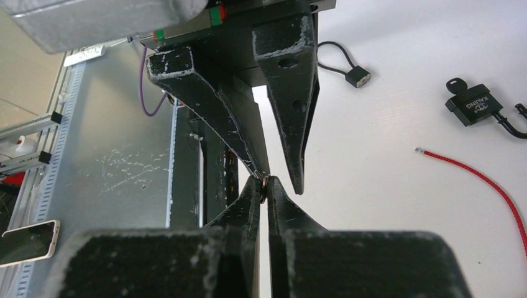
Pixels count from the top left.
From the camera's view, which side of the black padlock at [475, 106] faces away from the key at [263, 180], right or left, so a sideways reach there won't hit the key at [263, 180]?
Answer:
Right.
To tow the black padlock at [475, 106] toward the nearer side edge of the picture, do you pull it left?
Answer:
No.
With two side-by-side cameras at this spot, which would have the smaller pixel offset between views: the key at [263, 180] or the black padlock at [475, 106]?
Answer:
The black padlock.
